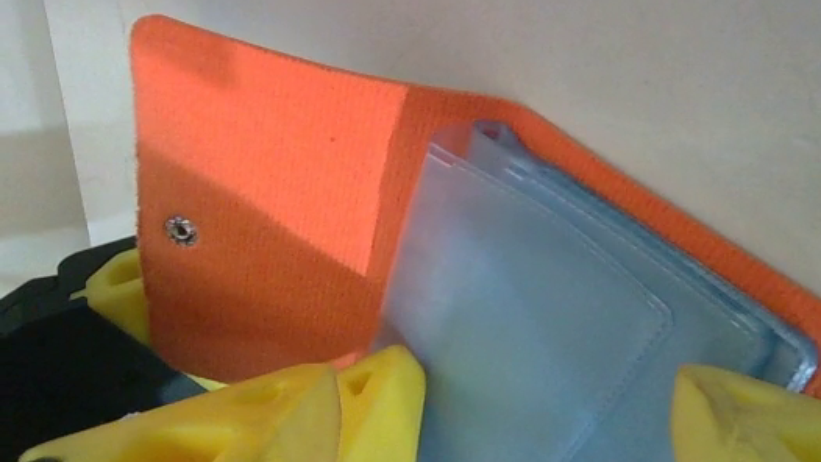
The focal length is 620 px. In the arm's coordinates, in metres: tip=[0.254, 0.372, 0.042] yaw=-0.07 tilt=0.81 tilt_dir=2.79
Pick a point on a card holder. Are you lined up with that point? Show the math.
Card holder: at (550, 316)
Where the gripper would land, going straight down: (593, 342)
Offset right in the picture ≈ -0.010 m
Offset up in the picture ≈ 0.001 m
Picture right, in the arm's axes = (cos(yaw), sin(yaw)) = (cos(-0.07), sin(-0.07)) = (0.998, -0.070)
Picture up, in the arm's axes = (-sin(yaw), cos(yaw)) = (0.070, 0.998)
Move = offset right · picture right + offset up · picture up = -0.010 · (0.998, -0.070) + 0.001 · (0.070, 0.998) = (-0.010, 0.002) m
Goal = tip + move = (0.254, 0.372) + (-0.010, 0.002) = (0.244, 0.374) m
Length of the move = √((-0.010)² + 0.002²) = 0.010 m
Lined up (within 0.02 m)? 0.010 < 0.02, so yes
